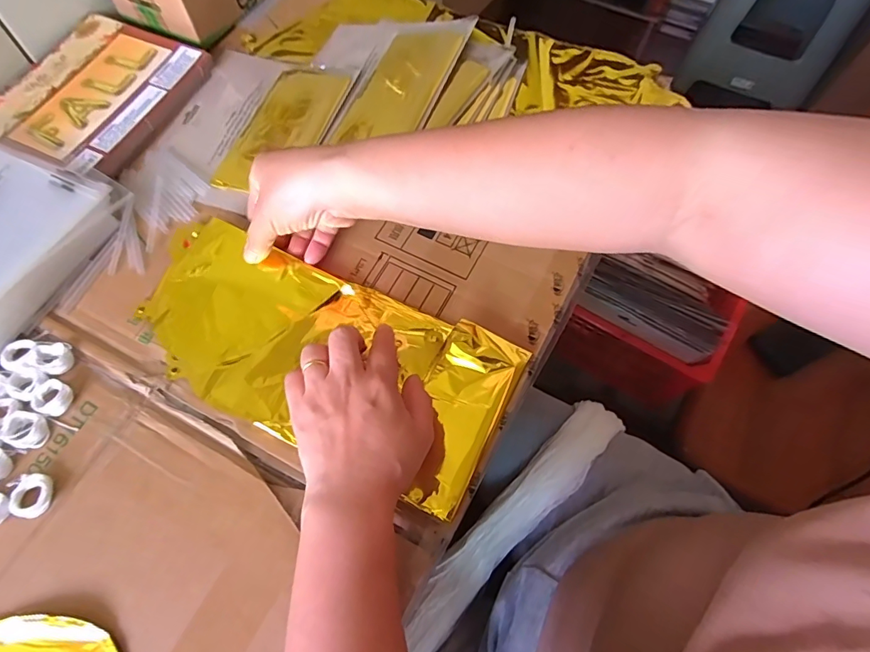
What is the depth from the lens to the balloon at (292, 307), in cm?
36.3
